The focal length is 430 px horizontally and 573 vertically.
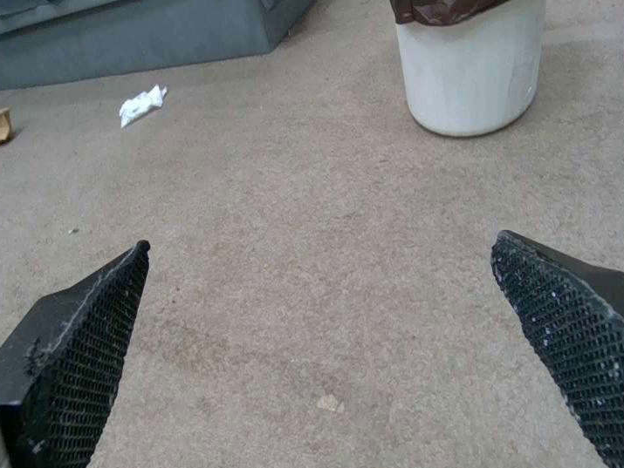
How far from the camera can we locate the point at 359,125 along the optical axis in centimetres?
77.2

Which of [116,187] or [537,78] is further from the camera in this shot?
[116,187]

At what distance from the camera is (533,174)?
1.891ft

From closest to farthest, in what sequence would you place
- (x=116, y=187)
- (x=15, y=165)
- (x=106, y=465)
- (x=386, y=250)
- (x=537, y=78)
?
(x=106, y=465)
(x=386, y=250)
(x=537, y=78)
(x=116, y=187)
(x=15, y=165)

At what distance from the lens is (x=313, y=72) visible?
96.3 cm

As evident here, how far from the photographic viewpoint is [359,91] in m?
0.85

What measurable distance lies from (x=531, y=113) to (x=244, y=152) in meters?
0.49

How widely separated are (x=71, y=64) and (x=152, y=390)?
4.113 feet

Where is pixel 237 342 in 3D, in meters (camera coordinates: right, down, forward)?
(-0.091, 0.100, 0.526)

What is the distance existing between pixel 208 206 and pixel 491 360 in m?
0.48

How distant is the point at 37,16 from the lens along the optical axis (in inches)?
51.59

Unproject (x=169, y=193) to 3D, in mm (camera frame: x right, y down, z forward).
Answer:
(-268, -58, 791)

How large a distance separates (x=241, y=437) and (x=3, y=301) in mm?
549

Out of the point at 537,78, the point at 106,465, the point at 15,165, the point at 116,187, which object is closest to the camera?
the point at 106,465

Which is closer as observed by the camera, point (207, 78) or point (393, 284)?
point (393, 284)

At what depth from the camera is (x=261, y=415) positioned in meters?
0.45

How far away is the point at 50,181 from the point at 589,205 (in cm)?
104.6

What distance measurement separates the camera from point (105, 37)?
129.0cm

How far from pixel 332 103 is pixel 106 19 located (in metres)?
0.83

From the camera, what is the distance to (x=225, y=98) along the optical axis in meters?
1.00

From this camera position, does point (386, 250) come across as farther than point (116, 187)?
No

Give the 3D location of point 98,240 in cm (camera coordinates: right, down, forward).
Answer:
(-38.9, 0.9, 75.7)

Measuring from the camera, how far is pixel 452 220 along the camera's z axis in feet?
1.84
